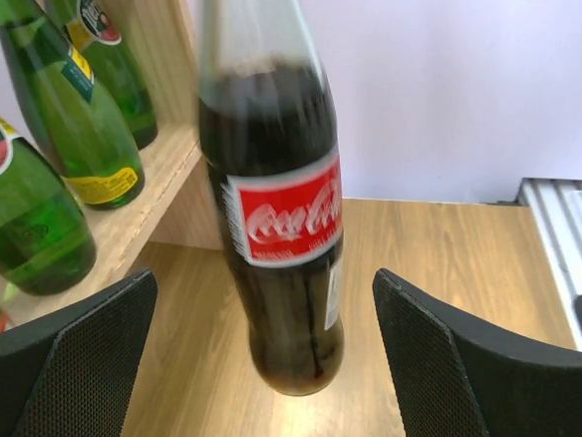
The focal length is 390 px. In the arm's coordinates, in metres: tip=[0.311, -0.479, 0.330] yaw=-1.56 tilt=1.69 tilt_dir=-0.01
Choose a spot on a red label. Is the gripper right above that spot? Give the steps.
Red label: at (286, 217)
Going straight down, the gripper lands: below the image
Error right in the image: about 0.010 m
Error up in the image: about 0.026 m
Image right, in the arm's axes = (cos(yaw), sin(yaw)) = (cos(-1.56), sin(-1.56)) = (0.011, -1.000)
Image up, in the arm's axes = (-sin(yaw), cos(yaw)) = (1.000, 0.011)
Move = error right * image right + error up * image up = 0.010 * (0.011, -1.000) + 0.026 * (1.000, 0.011) = (0.026, -0.010) m
New position = tip + move = (0.311, -0.479) + (0.026, -0.010) = (0.337, -0.489) m
Distance to move = sqrt(0.026^2 + (-0.010)^2) = 0.028 m
Lined up (within 0.02 m)? 0.028 >= 0.02, so no
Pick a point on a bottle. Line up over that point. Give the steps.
Bottle: at (266, 105)
Going straight down, the gripper lands: below the image
Error right in the image: about 0.009 m
Error up in the image: about 0.037 m
Image right, in the arm's axes = (cos(yaw), sin(yaw)) = (cos(-1.56), sin(-1.56)) = (0.011, -1.000)
Image up, in the arm's axes = (-sin(yaw), cos(yaw)) = (1.000, 0.011)
Move = error right * image right + error up * image up = 0.009 * (0.011, -1.000) + 0.037 * (1.000, 0.011) = (0.037, -0.009) m
New position = tip + move = (0.311, -0.479) + (0.037, -0.009) = (0.348, -0.488) m
Distance to move = sqrt(0.037^2 + (-0.009)^2) = 0.038 m
Lined up to begin with (within 0.02 m)? 0.038 >= 0.02, so no
